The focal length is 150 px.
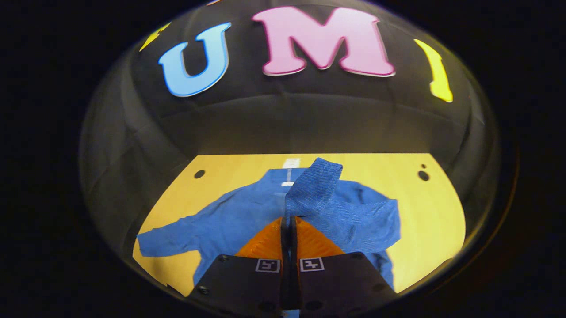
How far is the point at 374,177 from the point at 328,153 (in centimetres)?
19.7

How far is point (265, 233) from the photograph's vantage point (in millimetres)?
106

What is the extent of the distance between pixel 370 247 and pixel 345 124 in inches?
14.98

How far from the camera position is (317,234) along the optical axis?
0.329 feet

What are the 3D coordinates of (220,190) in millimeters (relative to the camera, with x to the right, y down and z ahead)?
(-204, 100, 414)

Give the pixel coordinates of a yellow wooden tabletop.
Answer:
(433, 207)

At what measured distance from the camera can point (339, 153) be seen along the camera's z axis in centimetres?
49.3

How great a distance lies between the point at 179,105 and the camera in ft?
1.259

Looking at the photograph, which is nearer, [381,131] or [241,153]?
[381,131]

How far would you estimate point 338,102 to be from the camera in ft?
1.118

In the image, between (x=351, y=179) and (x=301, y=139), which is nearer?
(x=351, y=179)

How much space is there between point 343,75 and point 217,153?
0.588 metres

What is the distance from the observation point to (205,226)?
0.947ft

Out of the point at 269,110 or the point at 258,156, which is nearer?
the point at 269,110

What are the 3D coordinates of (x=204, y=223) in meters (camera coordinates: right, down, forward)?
(-0.209, 0.180, 0.297)

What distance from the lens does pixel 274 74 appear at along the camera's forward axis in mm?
304

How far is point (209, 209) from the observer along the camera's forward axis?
0.344m

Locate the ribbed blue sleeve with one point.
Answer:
(315, 185)

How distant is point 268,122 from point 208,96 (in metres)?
0.229
